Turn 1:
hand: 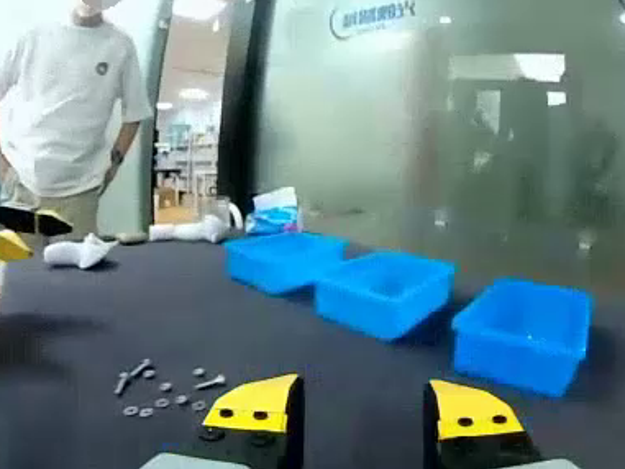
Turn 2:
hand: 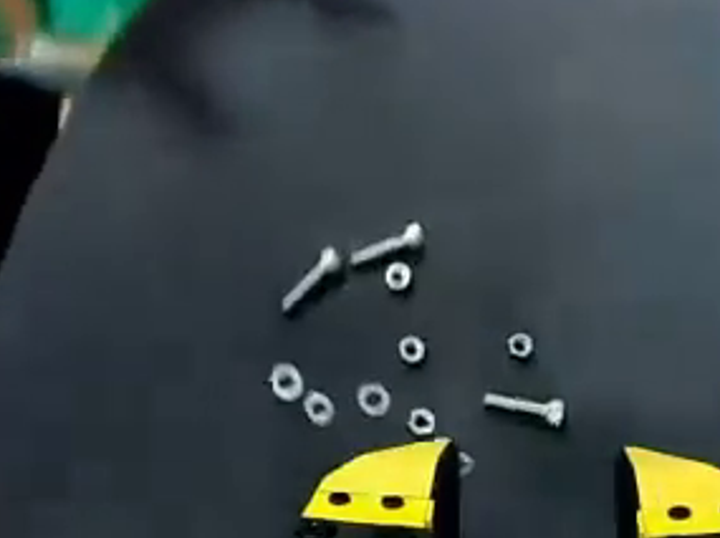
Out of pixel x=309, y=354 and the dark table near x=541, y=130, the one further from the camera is the dark table near x=541, y=130.
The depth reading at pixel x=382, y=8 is 25 cm.
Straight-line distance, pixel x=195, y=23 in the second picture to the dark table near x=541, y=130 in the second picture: 18 cm.
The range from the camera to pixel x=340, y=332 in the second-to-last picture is 36 cm.
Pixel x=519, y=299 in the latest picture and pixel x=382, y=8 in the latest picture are 16 cm apart.
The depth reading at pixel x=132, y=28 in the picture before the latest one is 143 cm.
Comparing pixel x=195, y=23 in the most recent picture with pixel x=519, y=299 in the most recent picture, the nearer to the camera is pixel x=519, y=299 in the most recent picture.
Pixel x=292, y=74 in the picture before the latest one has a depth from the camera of 86 cm.
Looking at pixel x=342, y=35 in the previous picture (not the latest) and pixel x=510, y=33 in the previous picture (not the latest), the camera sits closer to pixel x=510, y=33 in the previous picture (not the latest).
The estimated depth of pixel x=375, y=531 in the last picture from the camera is 8 cm.
